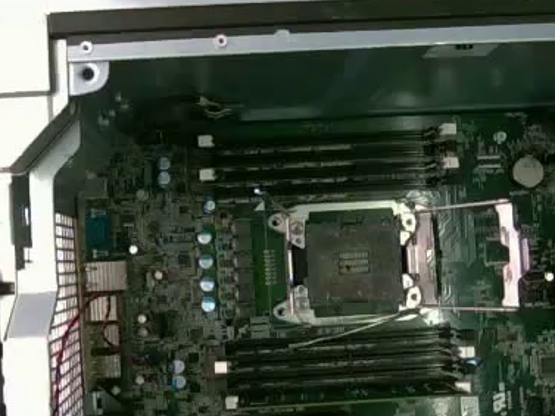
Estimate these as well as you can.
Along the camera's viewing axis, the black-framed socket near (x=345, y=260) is 14.4 in out.
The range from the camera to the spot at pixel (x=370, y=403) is 14.3 in.
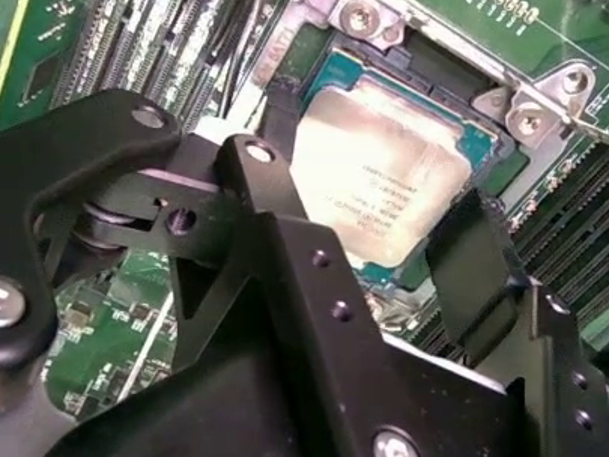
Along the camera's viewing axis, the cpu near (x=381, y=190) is 5.8 in out.
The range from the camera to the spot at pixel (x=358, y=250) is 6.2 in.
